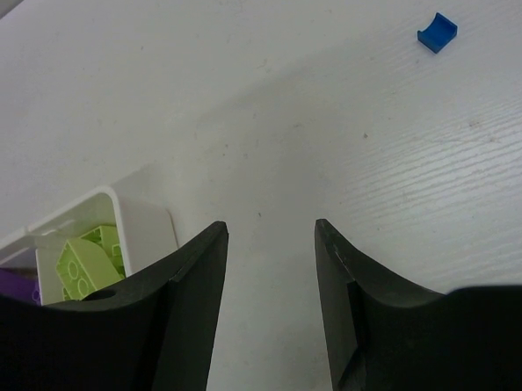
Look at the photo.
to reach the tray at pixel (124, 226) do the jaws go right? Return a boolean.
false
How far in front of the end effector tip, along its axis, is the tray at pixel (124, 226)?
roughly 33 mm
